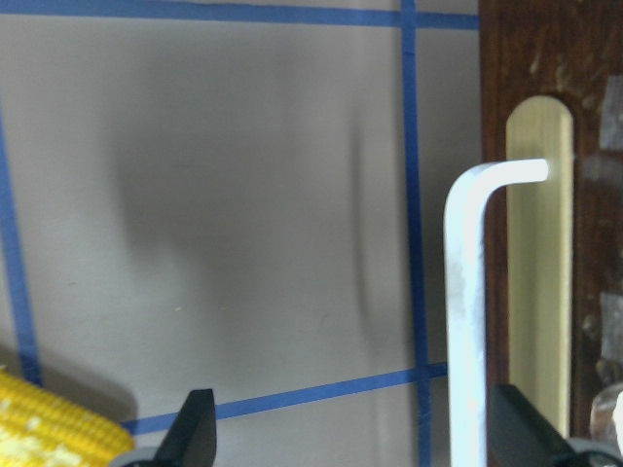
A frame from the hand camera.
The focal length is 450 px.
Query: Which side of the image, left or right, is farther from the corn at 46,430?
A: left
B: right
Result: B
Query: If the image is turned a quarter turn clockwise, does the corn at 46,430 end up higher or lower than the bent metal handle at 472,189?
A: higher
B: lower
Result: A
Query: If this photo were flipped horizontally, would the bent metal handle at 472,189 appear on the right or left side of the gripper?
A: right
B: left
Result: B
